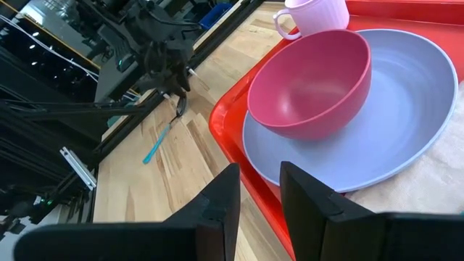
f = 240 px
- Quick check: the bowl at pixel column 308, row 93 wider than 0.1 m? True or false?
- true
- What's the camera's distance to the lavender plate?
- 0.259 m
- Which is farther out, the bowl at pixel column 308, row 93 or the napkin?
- the bowl
